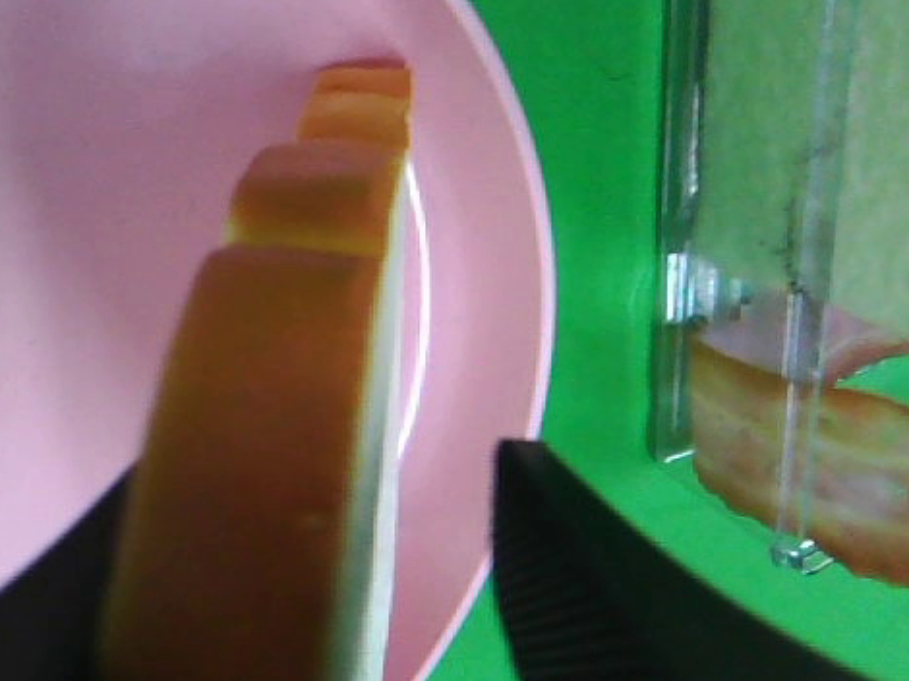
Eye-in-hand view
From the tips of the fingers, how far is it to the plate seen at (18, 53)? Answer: 92 mm
